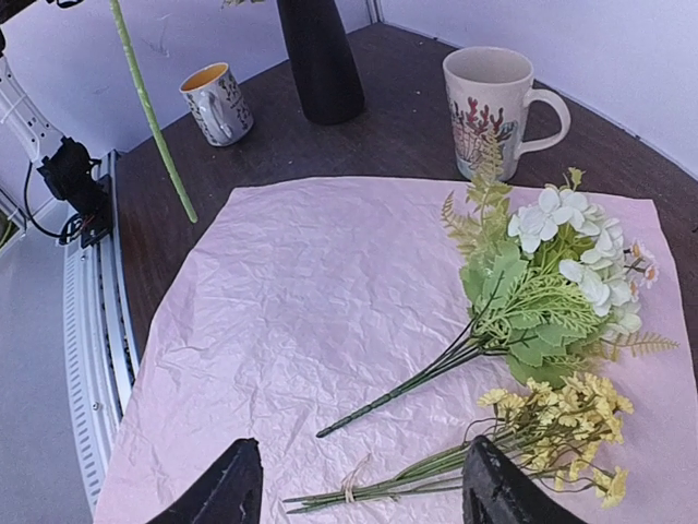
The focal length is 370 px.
> To back off from the mug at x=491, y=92, should the gripper head left or right in the camera's view?
left
> Placing a thin print of this photo face up on a lightbox and looking down, which side would the mug appear on: right or left?
right
